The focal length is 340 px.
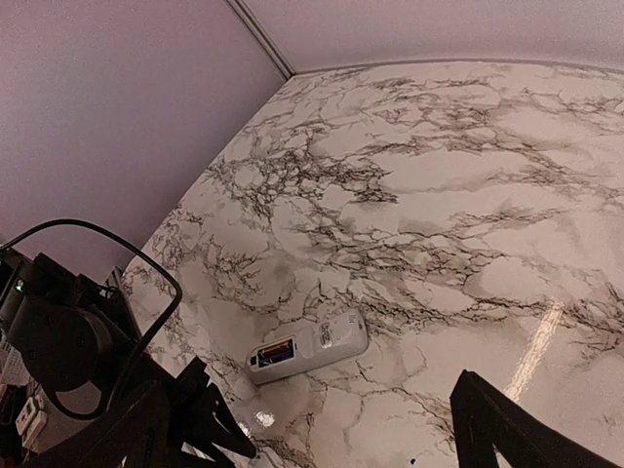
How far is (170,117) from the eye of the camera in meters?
0.77

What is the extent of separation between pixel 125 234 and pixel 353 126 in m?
0.61

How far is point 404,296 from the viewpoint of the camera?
32.0cm

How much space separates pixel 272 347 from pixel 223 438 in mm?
119

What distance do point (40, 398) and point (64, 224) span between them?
0.47m

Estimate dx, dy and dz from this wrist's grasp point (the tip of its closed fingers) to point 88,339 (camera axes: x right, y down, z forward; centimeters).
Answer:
(-13.9, 1.7, 8.1)

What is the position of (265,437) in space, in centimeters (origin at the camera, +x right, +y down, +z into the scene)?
(-4.0, 21.3, 30.3)

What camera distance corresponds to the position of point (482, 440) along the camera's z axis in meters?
0.08

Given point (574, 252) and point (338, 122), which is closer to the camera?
point (574, 252)

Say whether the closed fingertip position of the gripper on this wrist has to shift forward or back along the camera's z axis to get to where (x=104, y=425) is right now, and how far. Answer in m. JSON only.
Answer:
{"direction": "back", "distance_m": 0.030}

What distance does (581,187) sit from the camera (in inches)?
10.33

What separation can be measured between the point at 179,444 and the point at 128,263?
65.8 cm

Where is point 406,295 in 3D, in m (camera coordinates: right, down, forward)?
(0.101, 0.064, 0.319)

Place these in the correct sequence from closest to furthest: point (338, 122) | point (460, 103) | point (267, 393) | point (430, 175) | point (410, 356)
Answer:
point (410, 356), point (267, 393), point (430, 175), point (460, 103), point (338, 122)

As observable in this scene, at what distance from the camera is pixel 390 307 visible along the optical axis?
0.32 meters

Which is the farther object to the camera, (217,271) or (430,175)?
(217,271)

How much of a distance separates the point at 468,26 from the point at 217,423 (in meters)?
0.66

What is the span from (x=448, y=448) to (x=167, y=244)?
635mm

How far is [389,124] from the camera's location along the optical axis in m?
0.50

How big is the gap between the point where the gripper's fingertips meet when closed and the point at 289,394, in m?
0.26

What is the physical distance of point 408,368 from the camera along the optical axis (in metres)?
0.27

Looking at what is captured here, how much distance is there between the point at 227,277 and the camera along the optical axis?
19.40 inches

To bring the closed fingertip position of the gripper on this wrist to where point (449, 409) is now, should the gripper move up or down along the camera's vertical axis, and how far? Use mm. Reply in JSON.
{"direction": "down", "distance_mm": 94}

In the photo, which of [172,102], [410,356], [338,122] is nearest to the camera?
[410,356]

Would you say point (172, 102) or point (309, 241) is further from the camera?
point (172, 102)

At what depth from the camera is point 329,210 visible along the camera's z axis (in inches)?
18.00

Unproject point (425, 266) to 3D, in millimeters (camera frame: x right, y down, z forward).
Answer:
(123, 35, 326)
